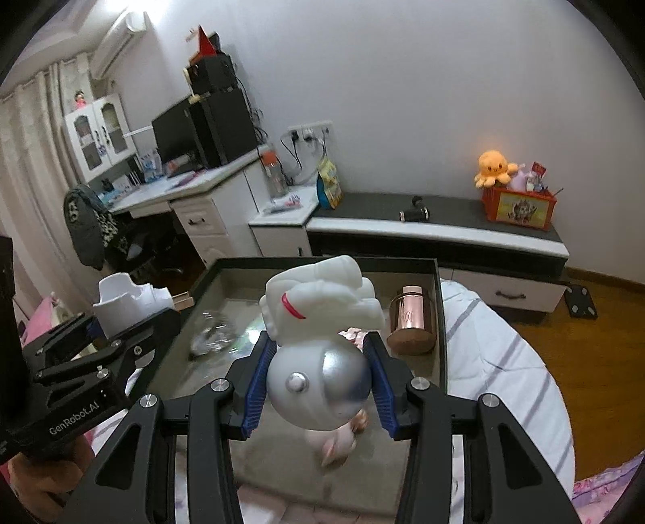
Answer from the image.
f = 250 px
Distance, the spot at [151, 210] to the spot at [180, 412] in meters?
1.436 metres.
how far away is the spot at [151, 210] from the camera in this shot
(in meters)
1.124 metres.
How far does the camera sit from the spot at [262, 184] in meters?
1.216 metres.
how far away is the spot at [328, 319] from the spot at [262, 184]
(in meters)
1.265 metres.
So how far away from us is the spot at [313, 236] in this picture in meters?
1.095 metres.
